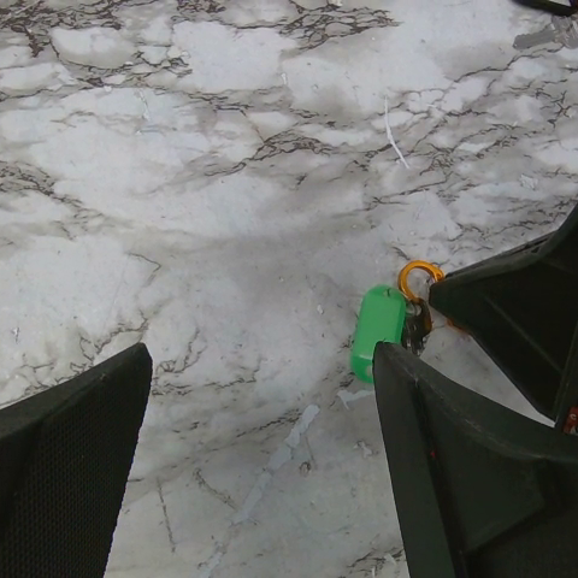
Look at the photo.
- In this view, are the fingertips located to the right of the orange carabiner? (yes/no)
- No.
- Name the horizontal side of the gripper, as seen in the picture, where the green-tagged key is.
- Right.
